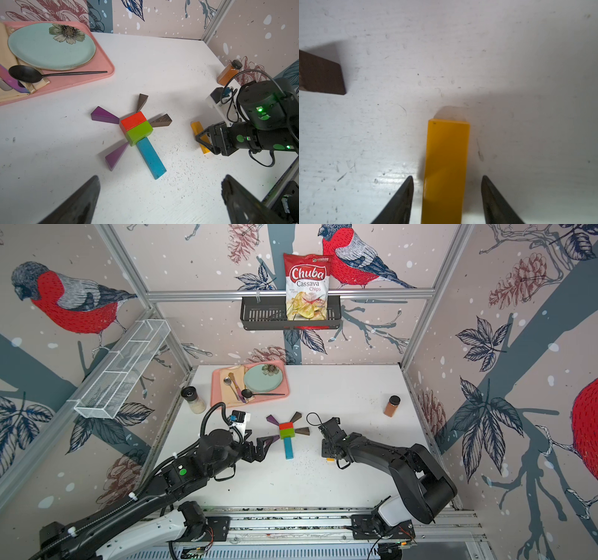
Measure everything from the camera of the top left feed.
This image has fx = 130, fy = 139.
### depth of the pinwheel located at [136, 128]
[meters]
0.312 meters

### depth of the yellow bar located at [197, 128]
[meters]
0.379 meters

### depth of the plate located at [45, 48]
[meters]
0.386 meters

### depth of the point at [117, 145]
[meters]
0.309 meters

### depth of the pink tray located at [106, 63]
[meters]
0.427 meters

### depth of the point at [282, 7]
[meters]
0.451 meters

